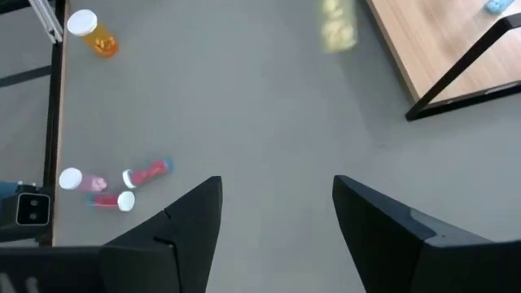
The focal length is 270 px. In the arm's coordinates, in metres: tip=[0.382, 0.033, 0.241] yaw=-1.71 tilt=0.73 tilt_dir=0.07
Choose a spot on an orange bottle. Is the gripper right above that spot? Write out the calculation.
Orange bottle: pixel (94, 33)
Going straight down, the gripper lands at: (302, 226)
Error right in the picture ≈ -0.304 m
Error up in the picture ≈ 0.286 m
Picture right, in the arm's axes = (cos(yaw), sin(yaw)) = (cos(-1.71), sin(-1.71)) = (-0.139, -0.990)
Picture up, in the arm's axes = (-sin(yaw), cos(yaw)) = (0.990, -0.139)
Move = error right × picture right + error up × picture up = -0.304 × (-0.139, -0.990) + 0.286 × (0.990, -0.139) = (0.325, 0.261) m
New position = tip + move = (0.382, 0.033) + (0.325, 0.261) = (0.707, 0.294) m
Length of the move = √(0.325² + 0.261²) = 0.417 m
Lined up (within 0.02 m)? 0.417 ≥ 0.02, so no
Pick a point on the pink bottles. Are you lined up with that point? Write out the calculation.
Pink bottles: pixel (94, 184)
Going straight down, the gripper lands at: (302, 226)
Error right in the picture ≈ -0.287 m
Error up in the picture ≈ 0.057 m
Picture right, in the arm's axes = (cos(yaw), sin(yaw)) = (cos(-1.71), sin(-1.71)) = (-0.139, -0.990)
Picture up, in the arm's axes = (-sin(yaw), cos(yaw)) = (0.990, -0.139)
Move = error right × picture right + error up × picture up = -0.287 × (-0.139, -0.990) + 0.057 × (0.990, -0.139) = (0.096, 0.276) m
New position = tip + move = (0.382, 0.033) + (0.096, 0.276) = (0.478, 0.309) m
Length of the move = √(0.096² + 0.276²) = 0.292 m
Lined up (within 0.02 m)? 0.292 ≥ 0.02, so no
